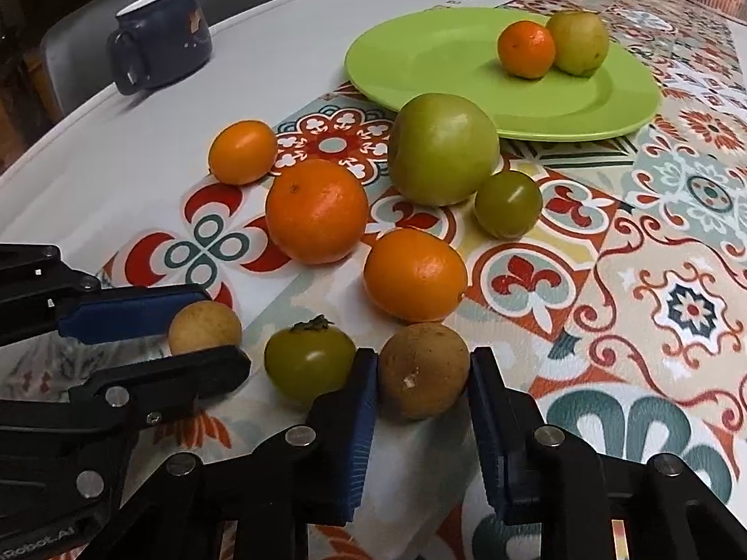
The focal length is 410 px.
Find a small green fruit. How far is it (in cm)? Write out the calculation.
Location: (508, 204)
Opposite edges: (488, 234), (526, 175)
Apparent size = √((526 − 488)² + (234 − 175)²) = 70 px
True size ≈ 2.8 cm
Distance = focal length × true size / apparent size = 410 × 2.8 / 70 = 16.4 cm
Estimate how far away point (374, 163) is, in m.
0.205
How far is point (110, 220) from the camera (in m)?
0.186
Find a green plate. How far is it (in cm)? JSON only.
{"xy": [438, 61], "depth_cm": 27.5}
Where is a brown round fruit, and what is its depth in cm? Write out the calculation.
Location: (425, 369)
Opposite edges: (379, 371), (468, 371)
Apparent size = 468 − 379 = 89 px
True size ≈ 2.4 cm
Distance = focal length × true size / apparent size = 410 × 2.4 / 89 = 11.1 cm
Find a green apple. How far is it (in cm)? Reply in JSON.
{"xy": [444, 148], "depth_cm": 15.0}
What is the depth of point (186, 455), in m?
0.066
